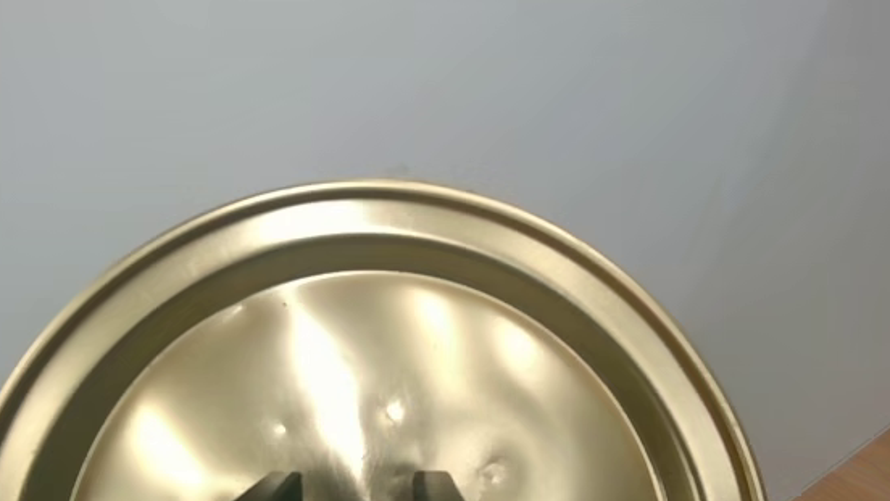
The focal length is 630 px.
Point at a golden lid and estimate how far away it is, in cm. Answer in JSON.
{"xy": [544, 422], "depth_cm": 14.0}
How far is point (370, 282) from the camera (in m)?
0.144
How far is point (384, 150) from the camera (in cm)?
36.1
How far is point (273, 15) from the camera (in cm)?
32.0
